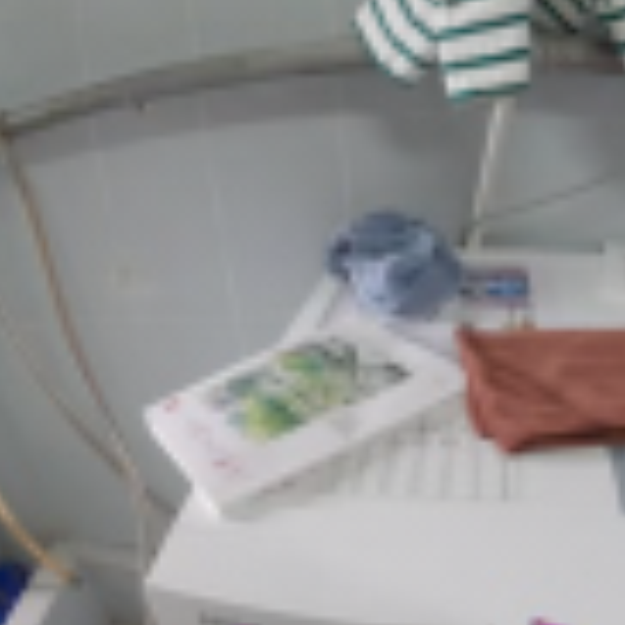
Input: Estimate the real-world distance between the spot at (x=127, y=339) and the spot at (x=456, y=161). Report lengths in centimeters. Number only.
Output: 64.1
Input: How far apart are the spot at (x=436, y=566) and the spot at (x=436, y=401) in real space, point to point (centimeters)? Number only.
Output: 16.5
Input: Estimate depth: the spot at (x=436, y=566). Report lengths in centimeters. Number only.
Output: 31.8
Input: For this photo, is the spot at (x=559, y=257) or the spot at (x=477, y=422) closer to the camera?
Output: spot at (x=477, y=422)
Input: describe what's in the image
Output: A blurry view of a white surface holding a white box with a green picture, a bunched blue item and a reddish-brown cloth, with green-and-white striped fabric hanging above against a grey tiled wall.
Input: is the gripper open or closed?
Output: can't tell, no gripper visible
